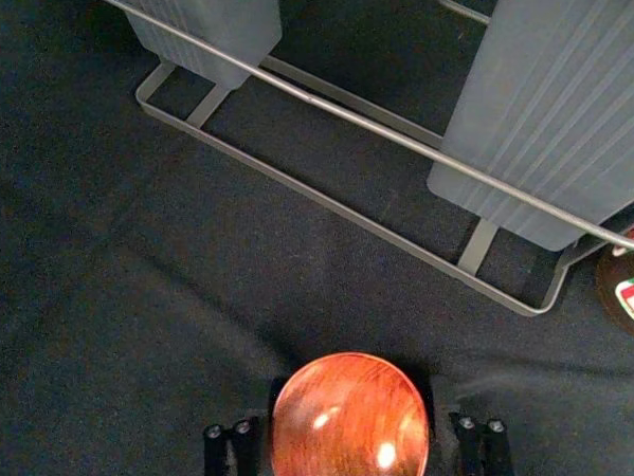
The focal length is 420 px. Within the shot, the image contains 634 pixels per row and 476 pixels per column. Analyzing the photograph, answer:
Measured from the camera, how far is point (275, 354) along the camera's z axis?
0.689 feet

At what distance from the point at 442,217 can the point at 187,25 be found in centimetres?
14.9

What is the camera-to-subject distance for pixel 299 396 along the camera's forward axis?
190 mm

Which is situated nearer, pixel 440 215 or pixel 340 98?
pixel 440 215

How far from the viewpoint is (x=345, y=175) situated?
228 mm

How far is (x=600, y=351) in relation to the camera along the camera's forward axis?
0.201m

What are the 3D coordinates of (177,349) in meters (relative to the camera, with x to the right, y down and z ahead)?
(-0.071, 0.057, 0.212)

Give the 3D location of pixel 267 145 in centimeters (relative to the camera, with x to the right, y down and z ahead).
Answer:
(-2.8, -5.2, 23.4)

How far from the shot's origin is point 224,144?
0.747 feet

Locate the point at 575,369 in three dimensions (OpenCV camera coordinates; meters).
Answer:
(0.126, 0.065, 0.200)

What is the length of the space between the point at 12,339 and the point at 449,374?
0.737 feet

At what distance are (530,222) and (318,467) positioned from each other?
5.58 inches

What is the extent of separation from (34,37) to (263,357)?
9.56 inches

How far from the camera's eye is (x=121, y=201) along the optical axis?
0.749ft

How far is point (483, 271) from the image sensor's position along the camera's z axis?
212mm

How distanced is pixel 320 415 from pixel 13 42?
287mm

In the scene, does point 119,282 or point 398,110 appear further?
point 398,110

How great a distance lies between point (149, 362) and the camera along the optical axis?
0.211 metres

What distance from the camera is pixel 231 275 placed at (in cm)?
21.7

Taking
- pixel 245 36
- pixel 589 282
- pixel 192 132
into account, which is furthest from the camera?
pixel 192 132

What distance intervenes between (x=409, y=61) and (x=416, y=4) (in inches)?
1.75

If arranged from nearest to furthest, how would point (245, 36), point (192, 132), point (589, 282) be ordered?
1. point (245, 36)
2. point (589, 282)
3. point (192, 132)

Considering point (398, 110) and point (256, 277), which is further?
point (398, 110)
